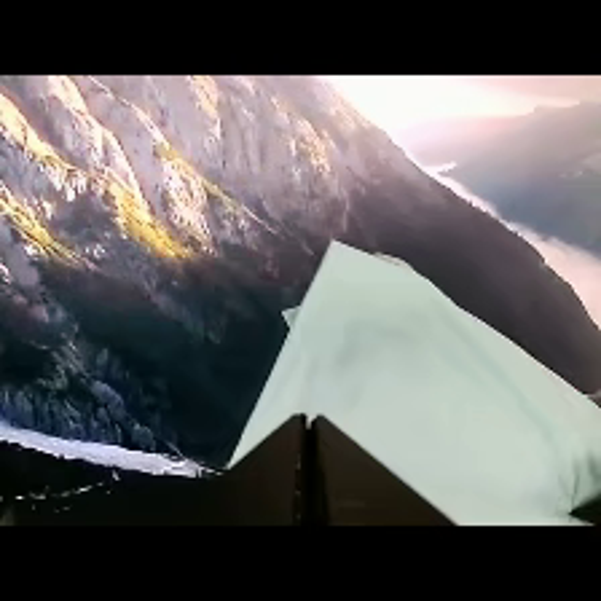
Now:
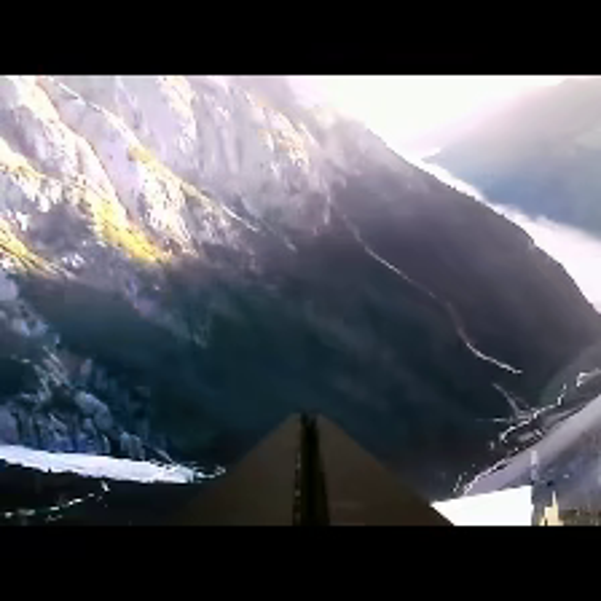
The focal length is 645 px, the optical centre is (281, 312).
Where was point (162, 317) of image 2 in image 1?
[179, 313]
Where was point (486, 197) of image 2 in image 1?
[500, 214]
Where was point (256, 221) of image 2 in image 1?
[275, 223]
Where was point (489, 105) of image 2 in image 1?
[507, 124]
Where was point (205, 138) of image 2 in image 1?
[229, 138]
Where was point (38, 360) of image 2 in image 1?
[56, 347]
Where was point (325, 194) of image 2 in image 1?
[344, 201]
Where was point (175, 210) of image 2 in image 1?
[197, 208]
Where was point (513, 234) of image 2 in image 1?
[525, 252]
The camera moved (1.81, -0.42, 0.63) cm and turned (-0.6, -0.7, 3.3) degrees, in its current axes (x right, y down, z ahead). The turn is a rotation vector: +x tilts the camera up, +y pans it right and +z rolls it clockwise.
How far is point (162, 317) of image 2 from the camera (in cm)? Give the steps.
Match in image 1: (179, 313)
Lens distortion: small
With the camera's turn undone = (179, 313) rotated by (0.6, 0.7, -3.3) degrees = (187, 312)
Shift in x = 187 - 162 = 25 px
Pixels from centre = 187 - 281 = -94 px
Depth = (focal length * move right - pixels from centre * move ahead) / shift = (645 * 1.81 - (-94) * 0.63) / 25 = (1167.45 - (-59.22)) / 25 = 1226.67 / 25 = 49.1 cm
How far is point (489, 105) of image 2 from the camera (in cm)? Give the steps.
Match in image 1: (507, 124)
Lens distortion: small
With the camera's turn undone = (507, 124) rotated by (0.6, 0.7, -3.3) degrees = (505, 103)
Shift in x = 505 - 489 = 16 px
Pixels from centre = 505 - 281 = 224 px
Depth = (focal length * move right - pixels from centre * move ahead) / shift = (645 * 1.81 - 224 * 0.63) / 16 = (1167.45 - 141.12) / 16 = 1026.33 / 16 = 64.1 cm
